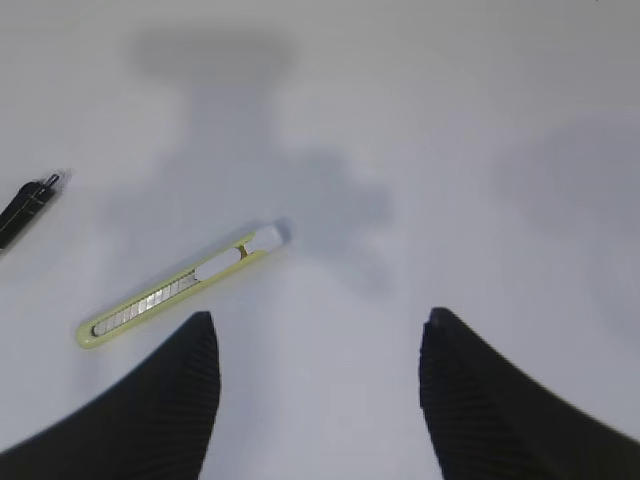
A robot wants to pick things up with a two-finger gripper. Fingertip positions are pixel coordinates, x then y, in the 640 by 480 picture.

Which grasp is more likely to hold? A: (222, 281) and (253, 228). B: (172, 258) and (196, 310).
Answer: B

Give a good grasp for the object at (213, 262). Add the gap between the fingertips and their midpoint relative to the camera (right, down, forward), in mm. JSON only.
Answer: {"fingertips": [[166, 257], [196, 314]], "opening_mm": 37, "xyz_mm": [-80, 38, 282]}

